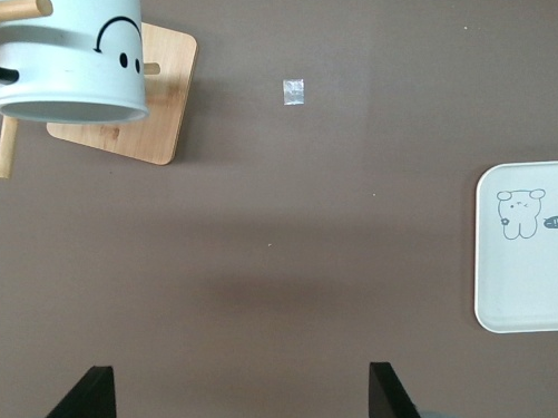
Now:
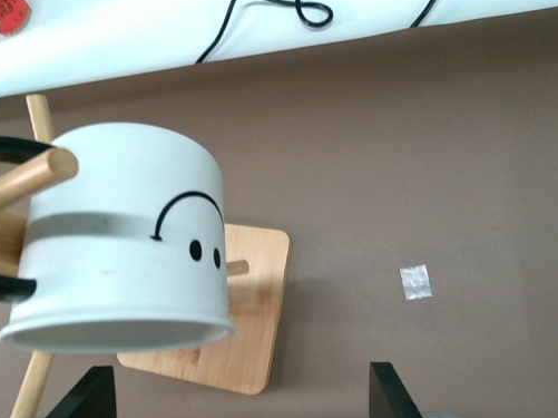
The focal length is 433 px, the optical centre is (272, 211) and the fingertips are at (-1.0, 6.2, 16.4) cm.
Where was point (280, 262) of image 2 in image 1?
[187, 63]
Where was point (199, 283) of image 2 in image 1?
[126, 83]
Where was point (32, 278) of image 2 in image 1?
[14, 69]
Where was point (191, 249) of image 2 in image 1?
[120, 59]
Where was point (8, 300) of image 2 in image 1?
out of view
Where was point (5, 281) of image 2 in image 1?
out of view
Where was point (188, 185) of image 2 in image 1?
[117, 12]
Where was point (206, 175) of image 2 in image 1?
[130, 4]
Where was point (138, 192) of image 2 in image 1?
[83, 16]
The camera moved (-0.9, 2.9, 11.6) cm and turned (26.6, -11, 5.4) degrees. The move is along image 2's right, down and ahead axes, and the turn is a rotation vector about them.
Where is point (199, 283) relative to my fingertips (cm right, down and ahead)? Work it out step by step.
Match in image 1: (126, 83)
Lens distortion: small, but there's too little parallax to triangulate reliably
Depth by eye: about 17.1 cm
Right of the camera = (x - centre x) * depth / focal length = (199 - 272) * 17.1 / 433 = -2.9 cm
Down from the camera = (y - centre y) * depth / focal length = (283 - 211) * 17.1 / 433 = 2.8 cm
Offset = (right, down, depth) - fingertips = (-2.9, 2.8, 17.1) - (-1.0, 6.2, 16.4) = (-1.9, -3.4, 0.7) cm
Between the fingers? no
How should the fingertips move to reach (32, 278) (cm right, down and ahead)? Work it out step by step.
Match in image 1: (14, 69)
Lens distortion: small
Without the rotation = (14, 69) rotated by (-26.6, 11, -5.4) degrees = (120, 297)
Parallax in x = 120 - 32 = 88 px
Pixels from centre = 120 - 272 = -152 px
Depth = (focal length * move right - pixels from centre * move ahead) / parallax = (433 * (-0.9) - (-152) * 11.6) / 88 = (-389.7 - (-1763.2)) / 88 = 1373.5 / 88 = 15.6 cm
Right of the camera = (x - centre x) * depth / focal length = (32 - 272) * 15.6 / 433 = -8.6 cm
Down from the camera = (y - centre y) * depth / focal length = (278 - 211) * 15.6 / 433 = 2.4 cm
Offset = (right, down, depth) - fingertips = (-8.6, 2.4, 15.6) - (-1.0, 6.2, 16.4) = (-7.6, -3.8, -0.8) cm
Between the fingers? no
